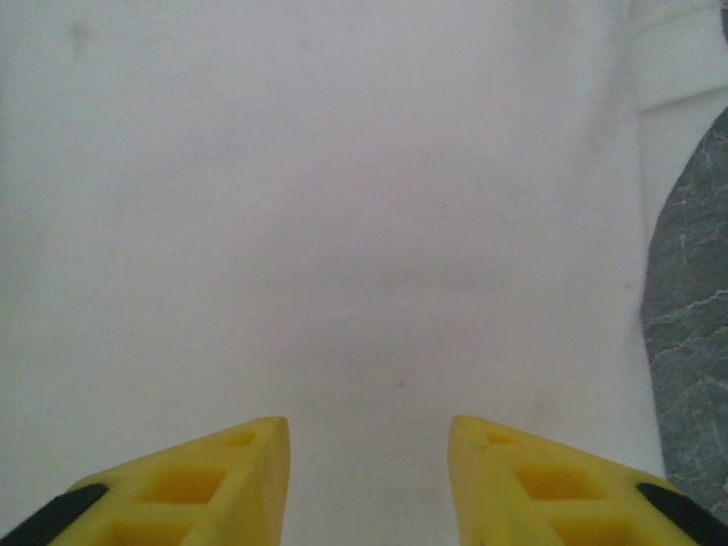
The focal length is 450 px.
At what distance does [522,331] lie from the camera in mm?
142

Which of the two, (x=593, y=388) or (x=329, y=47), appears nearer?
(x=593, y=388)

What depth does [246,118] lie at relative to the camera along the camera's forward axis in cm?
16.1

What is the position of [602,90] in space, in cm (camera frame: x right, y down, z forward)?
(7.5, -5.8, 14.2)

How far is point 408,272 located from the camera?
15.0 centimetres

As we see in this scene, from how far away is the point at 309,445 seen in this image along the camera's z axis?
0.502ft

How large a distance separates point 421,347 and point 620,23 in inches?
4.85

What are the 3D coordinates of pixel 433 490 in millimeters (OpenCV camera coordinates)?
(21, 72, 145)

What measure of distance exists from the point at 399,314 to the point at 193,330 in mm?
75

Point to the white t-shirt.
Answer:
[341, 205]

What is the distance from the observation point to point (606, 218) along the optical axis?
0.458 feet

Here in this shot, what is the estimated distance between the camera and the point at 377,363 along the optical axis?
15.0cm

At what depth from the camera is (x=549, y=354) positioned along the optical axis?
140 millimetres

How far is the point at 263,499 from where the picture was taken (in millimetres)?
73

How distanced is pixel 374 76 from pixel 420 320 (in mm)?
86

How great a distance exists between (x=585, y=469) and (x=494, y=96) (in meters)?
0.120
